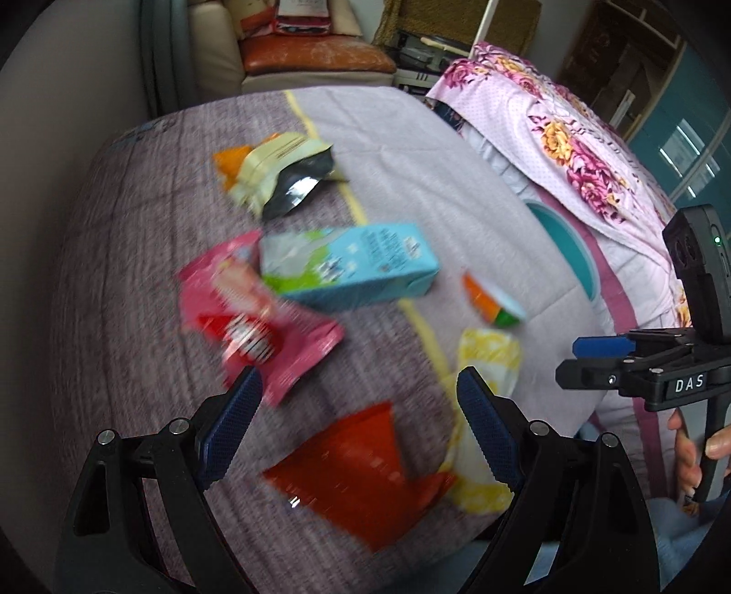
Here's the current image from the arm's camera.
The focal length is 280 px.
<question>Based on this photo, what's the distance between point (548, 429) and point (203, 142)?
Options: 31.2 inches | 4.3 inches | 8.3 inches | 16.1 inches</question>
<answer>16.1 inches</answer>
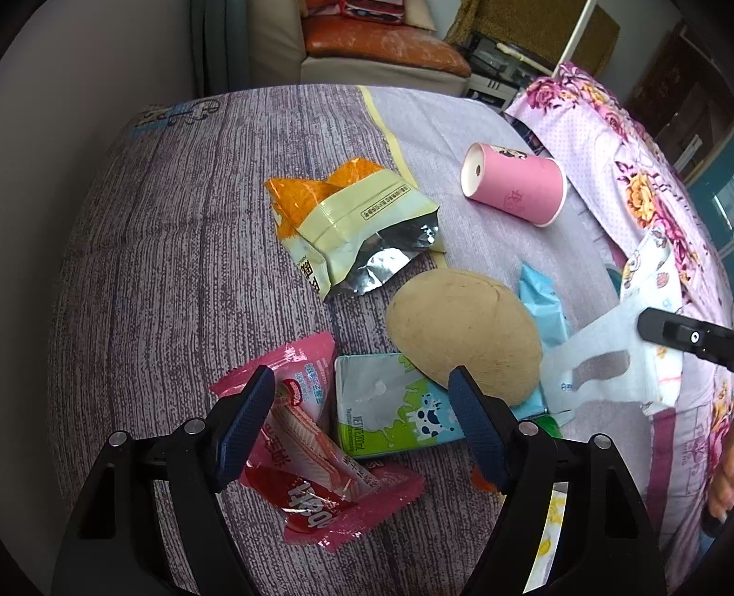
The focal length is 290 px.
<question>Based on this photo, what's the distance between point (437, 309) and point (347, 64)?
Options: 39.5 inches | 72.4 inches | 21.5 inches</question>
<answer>39.5 inches</answer>
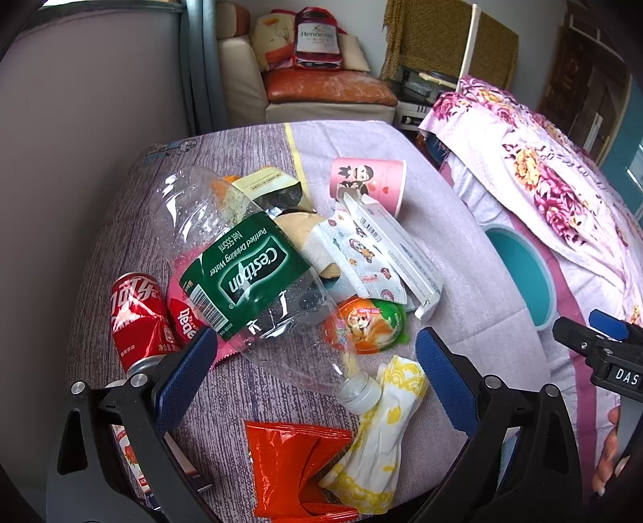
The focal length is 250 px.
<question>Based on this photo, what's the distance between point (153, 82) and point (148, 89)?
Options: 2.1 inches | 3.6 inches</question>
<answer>2.1 inches</answer>
